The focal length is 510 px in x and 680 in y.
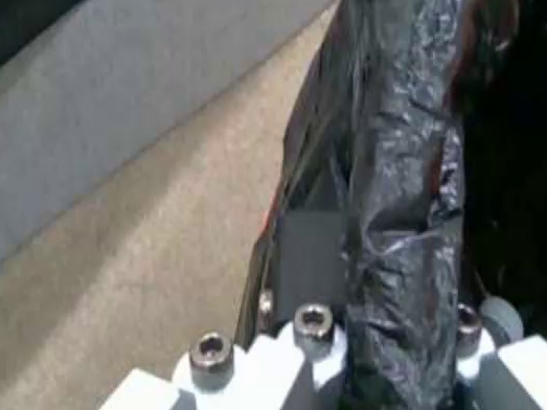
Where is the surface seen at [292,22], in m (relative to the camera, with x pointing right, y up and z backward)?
(0.027, 0.192, -0.712)

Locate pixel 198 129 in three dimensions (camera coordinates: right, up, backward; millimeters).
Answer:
(-93, 72, -646)

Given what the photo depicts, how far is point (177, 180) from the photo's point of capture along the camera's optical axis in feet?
2.00

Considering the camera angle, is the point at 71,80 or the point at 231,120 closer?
the point at 71,80

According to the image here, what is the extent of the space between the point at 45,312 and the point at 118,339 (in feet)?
0.26

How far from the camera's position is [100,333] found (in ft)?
1.69

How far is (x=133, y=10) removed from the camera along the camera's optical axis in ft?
1.69

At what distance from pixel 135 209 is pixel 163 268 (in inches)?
2.74

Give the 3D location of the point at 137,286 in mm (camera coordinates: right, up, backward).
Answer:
(-141, -63, -542)

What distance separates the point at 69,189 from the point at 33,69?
0.423 ft

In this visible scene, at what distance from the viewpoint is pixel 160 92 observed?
0.59 meters

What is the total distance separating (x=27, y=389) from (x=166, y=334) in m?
0.13

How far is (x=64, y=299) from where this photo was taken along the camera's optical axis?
1.750 ft

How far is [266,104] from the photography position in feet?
2.20

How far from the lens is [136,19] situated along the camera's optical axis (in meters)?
0.52

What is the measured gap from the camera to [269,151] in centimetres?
63.3

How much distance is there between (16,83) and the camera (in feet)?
1.50

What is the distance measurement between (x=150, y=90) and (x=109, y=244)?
0.14 meters

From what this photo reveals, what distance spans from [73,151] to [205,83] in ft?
0.56

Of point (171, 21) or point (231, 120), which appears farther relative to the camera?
point (231, 120)

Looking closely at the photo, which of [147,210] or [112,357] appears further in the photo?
[147,210]
